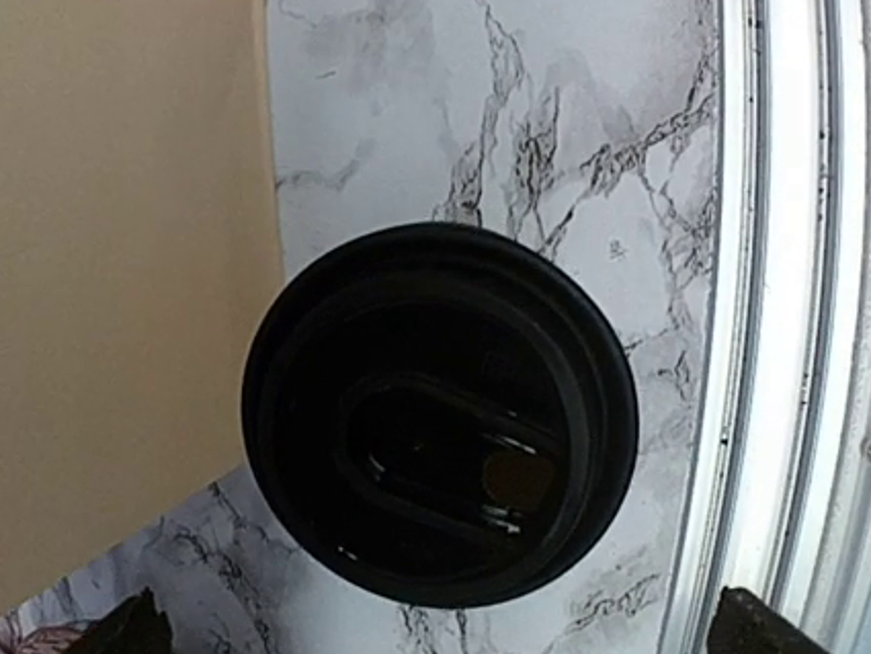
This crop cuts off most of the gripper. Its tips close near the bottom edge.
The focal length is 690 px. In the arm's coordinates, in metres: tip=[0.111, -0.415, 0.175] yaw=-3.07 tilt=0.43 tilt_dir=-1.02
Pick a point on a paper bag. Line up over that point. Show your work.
Paper bag: pixel (23, 261)
Spot straight below the gripper: (482, 531)
Offset right in the image ~ -0.099 m
Offset up in the image ~ 0.057 m
Image right, in the arm's axes = (cos(yaw), sin(yaw)) = (cos(-3.07), sin(-3.07)) = (-0.997, -0.072)
Image up, in the arm's axes = (-sin(yaw), cos(yaw)) = (0.072, -0.997)
Move = offset right * image right + offset up * image up = -0.099 * (-0.997, -0.072) + 0.057 * (0.072, -0.997) = (0.103, -0.050) m
Target = tip + move = (0.111, -0.415) + (0.103, -0.050) = (0.214, -0.465) m
Distance to move = sqrt(0.103**2 + (-0.050)**2) = 0.114 m
Lined up before the move (within 0.02 m)? 0.114 >= 0.02, so no
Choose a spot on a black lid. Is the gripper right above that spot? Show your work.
Black lid: pixel (443, 398)
Spot straight below the gripper: (482, 531)
Offset right in the image ~ -0.007 m
Offset up in the image ~ 0.028 m
Image right, in the arm's axes = (cos(yaw), sin(yaw)) = (cos(-3.07), sin(-3.07)) = (-0.997, -0.072)
Image up, in the arm's axes = (-sin(yaw), cos(yaw)) = (0.072, -0.997)
Move = offset right * image right + offset up * image up = -0.007 * (-0.997, -0.072) + 0.028 * (0.072, -0.997) = (0.009, -0.027) m
Target = tip + move = (0.111, -0.415) + (0.009, -0.027) = (0.120, -0.442) m
Distance to move = sqrt(0.009**2 + (-0.027)**2) = 0.028 m
Lined up (within 0.02 m)? 0.028 >= 0.02, so no
